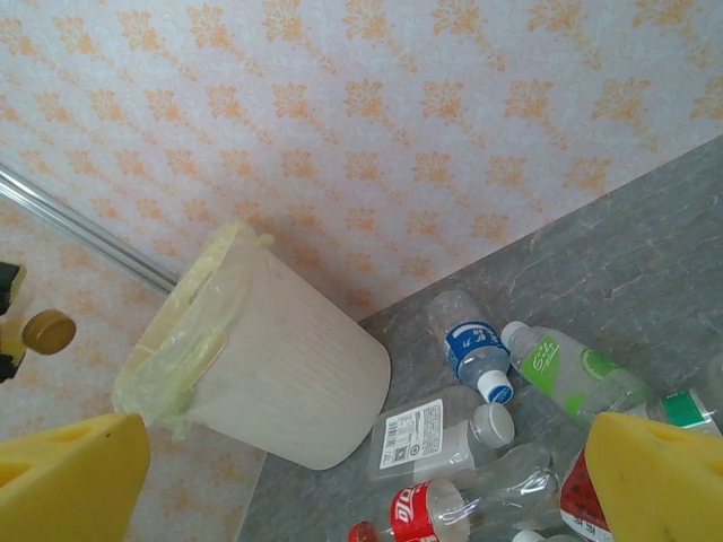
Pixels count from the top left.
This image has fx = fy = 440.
[request] How far into the scene is pixel (168, 460), counting from the camera, in centimetres? Tell me briefly.
[reply] Close to 76.9 cm.
[request] I'd like the distance from the camera to pixel (64, 478). (Unit: centimetres) Tell me briefly.
[reply] Around 6.9 cm.
[request] Determine the distance from pixel (64, 478) to pixel (446, 484). (Unit: centimetres) Answer in a sentence.
[reply] My estimate is 39.2 cm.
[request] Camera-to-pixel (446, 484) range, in centimetres? Answer in a sentence.
[reply] The depth is 40.3 cm.
[request] Using depth, how far is pixel (433, 79) from pixel (188, 381), in centimetres? Tell me briefly.
[reply] Roughly 43.8 cm.
[request] Estimate the camera's range to pixel (433, 79). (Unit: centimetres) Tell me briefly.
[reply] Around 49.6 cm.
[request] Looking at this photo, what's the depth of pixel (247, 408), in centimetres? Tell me briefly.
[reply] Approximately 53.7 cm.
[request] From this vantage point, how far off is pixel (273, 159), in centimetres? Tell me briefly.
[reply] 62.6 cm.
